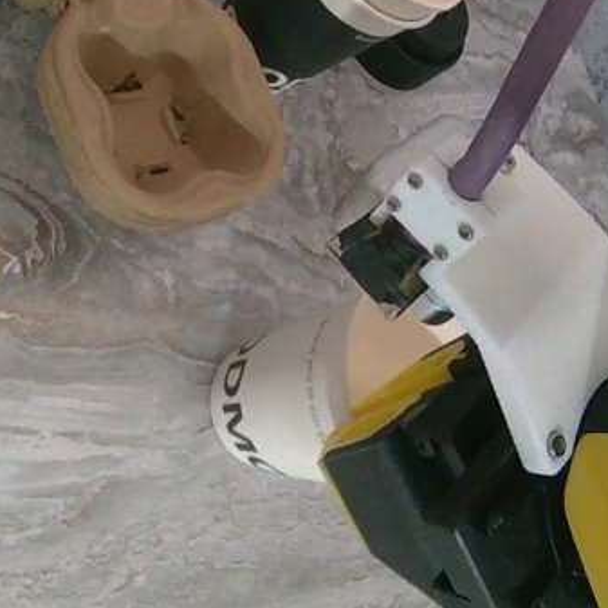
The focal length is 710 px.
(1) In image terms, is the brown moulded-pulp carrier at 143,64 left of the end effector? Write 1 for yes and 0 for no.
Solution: 1
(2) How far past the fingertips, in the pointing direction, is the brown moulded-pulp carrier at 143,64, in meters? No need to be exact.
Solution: 0.27 m
